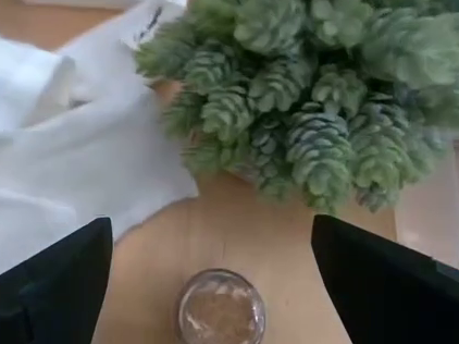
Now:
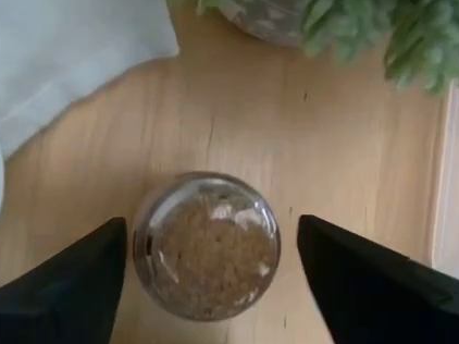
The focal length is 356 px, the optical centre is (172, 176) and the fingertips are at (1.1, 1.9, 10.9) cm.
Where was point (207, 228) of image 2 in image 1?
[215, 301]
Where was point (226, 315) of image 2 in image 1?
out of view
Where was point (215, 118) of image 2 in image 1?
[227, 237]
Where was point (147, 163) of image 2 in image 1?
[181, 266]
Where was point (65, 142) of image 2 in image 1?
[126, 252]
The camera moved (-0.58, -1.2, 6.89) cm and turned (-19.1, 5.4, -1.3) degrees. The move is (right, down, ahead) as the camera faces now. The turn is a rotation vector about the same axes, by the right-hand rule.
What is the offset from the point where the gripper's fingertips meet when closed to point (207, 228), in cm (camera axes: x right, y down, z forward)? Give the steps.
Match in image 1: (215, 301)
Lens distortion: small
With the camera's turn undone = (215, 301) rotated by (19.1, -5.4, 1.3) degrees = (178, 178)
Shift in y = 178 − 228 = -50 px
Pixels from centre = 178 − 176 = 2 px
Depth = (focal length × move down − pixels from centre × move ahead) ÷ shift = (356 × (-1.2) − 2 × 6.89) ÷ (-50) = (-427.2 − 13.78) ÷ (-50) = -440.98 ÷ (-50) = 8.8 cm
Right of the camera = (x − centre x) × depth ÷ focal length = (207 − 172) × 8.8 ÷ 356 = 0.9 cm
Down from the camera = (y − centre y) × depth ÷ focal length = (228 − 176) × 8.8 ÷ 356 = 1.3 cm
From the fingertips = (right, down, depth) − fingertips = (0.9, 1.3, 8.8) − (1.1, 1.9, 10.9) = (-0.2, -0.6, -2.1) cm
Is that point where the fingertips would close? maybe
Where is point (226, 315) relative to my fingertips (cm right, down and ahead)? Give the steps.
Match in image 1: out of view, so can't triangulate
Estimated depth ≈ 8.9 cm
Right of the camera = (x − centre x) × depth ÷ focal length = (226 − 172) × 8.9 ÷ 356 = 1.4 cm
Down from the camera = (y − centre y) × depth ÷ focal length = (315 − 176) × 8.9 ÷ 356 = 3.5 cm
From the fingertips = (right, down, depth) − fingertips = (1.4, 3.5, 8.9) − (1.1, 1.9, 10.9) = (0.3, 1.6, -2.0) cm
Is that point where the fingertips would close? yes
